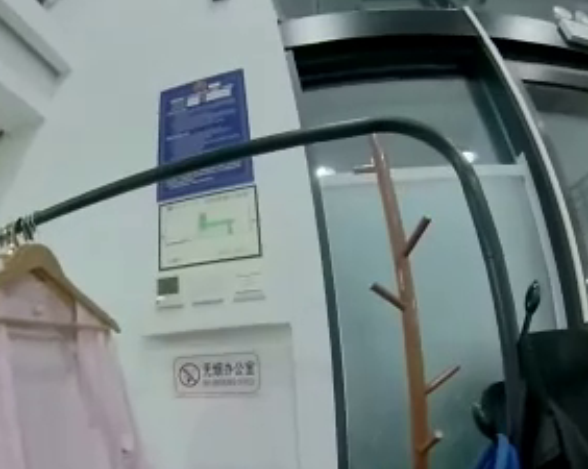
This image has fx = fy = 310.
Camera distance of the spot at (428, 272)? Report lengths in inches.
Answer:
~46.1 inches
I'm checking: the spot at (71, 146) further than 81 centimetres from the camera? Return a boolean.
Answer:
true
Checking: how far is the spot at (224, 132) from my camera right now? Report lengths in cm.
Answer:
~98.1 centimetres
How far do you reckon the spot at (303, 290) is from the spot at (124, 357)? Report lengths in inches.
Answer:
~22.2 inches
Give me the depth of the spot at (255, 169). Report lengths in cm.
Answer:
~92.0 centimetres
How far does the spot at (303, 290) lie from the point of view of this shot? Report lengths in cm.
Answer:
~78.8 centimetres
